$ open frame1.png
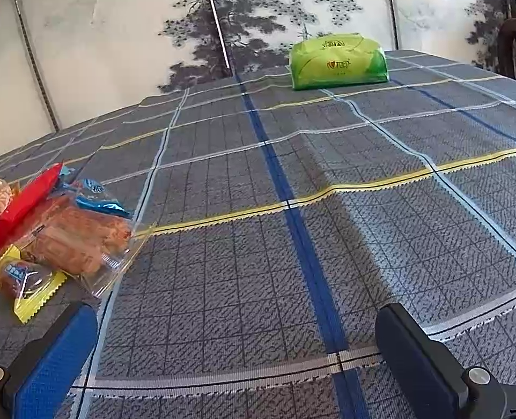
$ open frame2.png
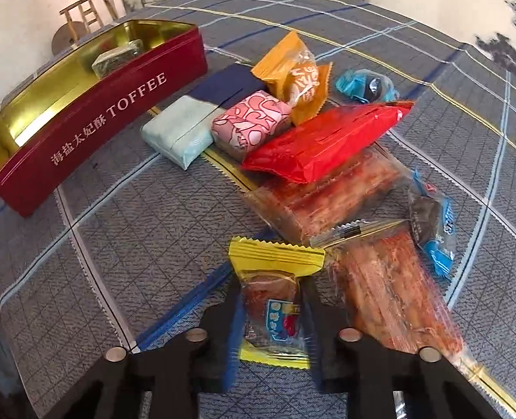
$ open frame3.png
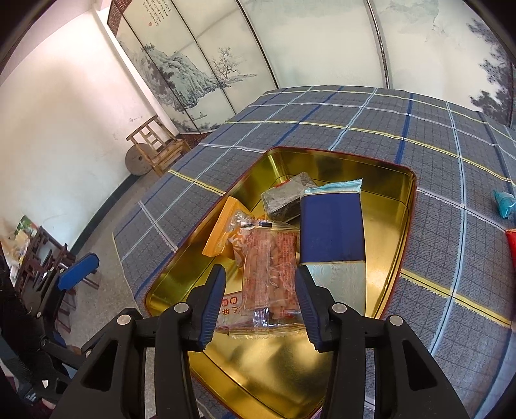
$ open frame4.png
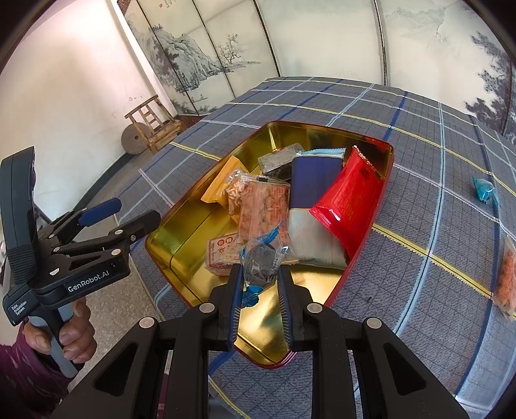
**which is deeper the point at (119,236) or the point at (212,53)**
The point at (212,53).

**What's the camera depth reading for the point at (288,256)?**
About 0.158m.

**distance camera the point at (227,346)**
About 0.064m.

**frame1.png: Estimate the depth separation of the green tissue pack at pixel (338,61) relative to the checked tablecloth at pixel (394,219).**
About 0.232m.

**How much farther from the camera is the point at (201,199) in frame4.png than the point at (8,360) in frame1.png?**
0.091m.

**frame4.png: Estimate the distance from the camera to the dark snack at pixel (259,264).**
About 0.121m.

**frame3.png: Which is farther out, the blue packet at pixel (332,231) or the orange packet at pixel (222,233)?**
The orange packet.

